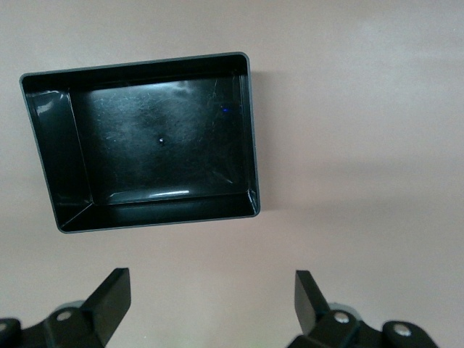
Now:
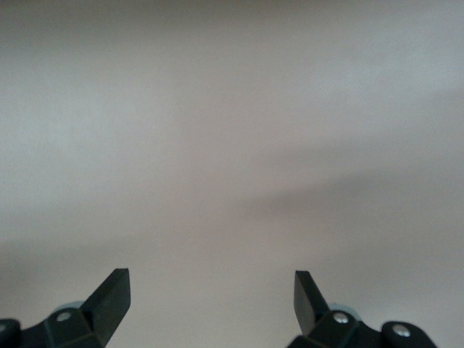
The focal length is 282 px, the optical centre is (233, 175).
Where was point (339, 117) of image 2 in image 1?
[310, 64]
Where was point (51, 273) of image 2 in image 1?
[10, 168]
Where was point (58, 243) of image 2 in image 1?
[20, 140]
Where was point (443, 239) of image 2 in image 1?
[392, 208]
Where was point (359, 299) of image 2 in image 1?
[300, 250]
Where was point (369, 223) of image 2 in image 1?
[322, 178]
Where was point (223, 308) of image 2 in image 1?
[167, 233]
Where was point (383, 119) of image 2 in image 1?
[354, 75]
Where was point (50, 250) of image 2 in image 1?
[11, 146]
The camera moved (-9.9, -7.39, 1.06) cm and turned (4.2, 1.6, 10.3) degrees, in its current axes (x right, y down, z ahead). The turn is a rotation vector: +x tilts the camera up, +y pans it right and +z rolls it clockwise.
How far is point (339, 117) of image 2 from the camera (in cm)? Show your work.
Same point in image 1: (310, 64)
Lens distortion: small
Without the rotation = (310, 64) rotated by (-4.2, -1.6, -10.3) degrees = (281, 77)
Parallax in x = 281 - 339 = -58 px
Pixels from centre = 281 - 233 = 48 px
Depth = (focal length * move right - pixels from centre * move ahead) / parallax = (282 * (-9.9) - 48 * 1.06) / (-58) = (-2791.8 - 50.88) / (-58) = -2842.68 / (-58) = 49.0 cm
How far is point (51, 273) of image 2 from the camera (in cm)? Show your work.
Same point in image 1: (10, 168)
Lens distortion: small
Without the rotation = (10, 168) rotated by (-4.2, -1.6, -10.3) degrees = (0, 231)
Parallax in x = 0 - 51 = -51 px
Pixels from centre = 0 - 233 = -233 px
Depth = (focal length * move right - pixels from centre * move ahead) / parallax = (282 * (-9.9) - (-233) * 1.06) / (-51) = (-2791.8 - (-246.98)) / (-51) = -2544.82 / (-51) = 49.9 cm
